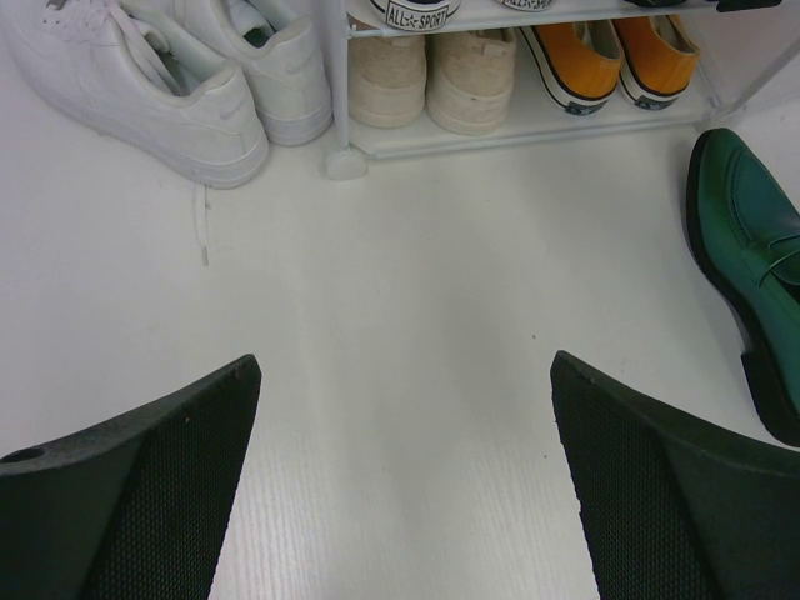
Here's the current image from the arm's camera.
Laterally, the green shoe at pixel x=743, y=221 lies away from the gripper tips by 29.8 cm to the right.
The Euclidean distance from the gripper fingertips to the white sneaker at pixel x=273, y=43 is 31.8 cm.
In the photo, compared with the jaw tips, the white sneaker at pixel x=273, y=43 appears higher.
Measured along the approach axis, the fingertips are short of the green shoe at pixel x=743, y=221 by 24.5 cm.
